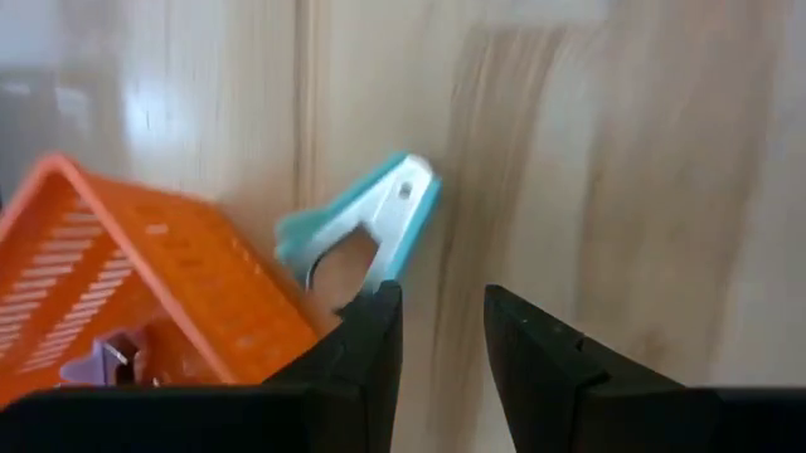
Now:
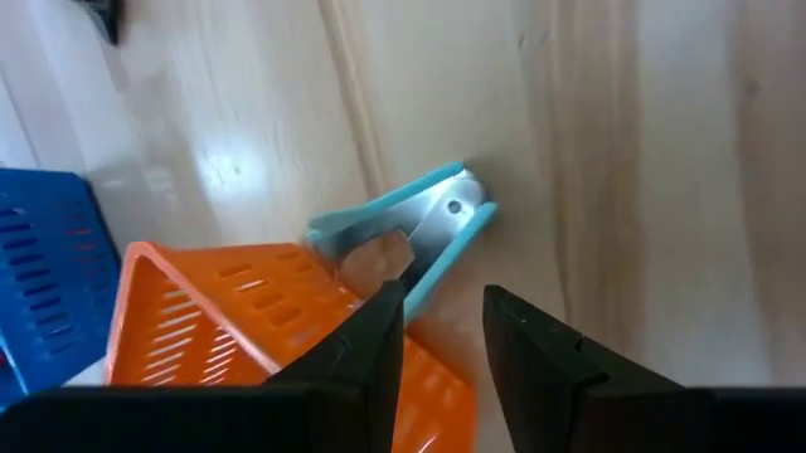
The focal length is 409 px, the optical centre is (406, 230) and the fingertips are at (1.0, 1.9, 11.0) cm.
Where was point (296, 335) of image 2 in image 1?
[200, 280]
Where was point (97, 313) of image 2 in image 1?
out of view
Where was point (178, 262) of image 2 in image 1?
[94, 186]
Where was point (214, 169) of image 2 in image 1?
[144, 109]
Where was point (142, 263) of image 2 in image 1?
[53, 175]
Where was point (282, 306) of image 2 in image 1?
[190, 255]
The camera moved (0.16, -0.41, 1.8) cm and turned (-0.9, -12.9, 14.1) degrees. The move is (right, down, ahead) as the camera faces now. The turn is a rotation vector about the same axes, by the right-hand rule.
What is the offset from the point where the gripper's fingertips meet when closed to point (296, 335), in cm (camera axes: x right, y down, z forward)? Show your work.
Match in image 1: (200, 280)
Lens distortion: small
With the camera's turn undone = (200, 280) rotated by (0.9, 12.9, -14.1) degrees = (320, 304)
Shift in y = 304 - 335 = -31 px
Pixels from centre = 304 - 230 = 74 px
Depth = (focal length * move down - pixels from centre * move ahead) / shift = (409 * (-0.41) - 74 * 1.8) / (-31) = (-167.69 - 133.2) / (-31) = -300.89 / (-31) = 9.7 cm
Right of the camera = (x - centre x) * depth / focal length = (296 - 406) * 9.7 / 409 = -2.6 cm
Down from the camera = (y - centre y) * depth / focal length = (335 - 230) * 9.7 / 409 = 2.5 cm
Offset = (right, down, depth) - fingertips = (-2.6, 2.5, 9.7) - (1.0, 1.9, 11.0) = (-3.6, 0.6, -1.3) cm
Between the fingers? maybe
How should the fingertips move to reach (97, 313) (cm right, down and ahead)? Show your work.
Match in image 1: out of view, so can't triangulate
Estimated depth: about 20.0 cm
Right of the camera: about -15.3 cm
Down from the camera: about 4.1 cm
Offset = (right, down, depth) - fingertips = (-15.3, 4.1, 20.0) - (1.0, 1.9, 11.0) = (-16.3, 2.2, 9.0) cm
Between the fingers? no
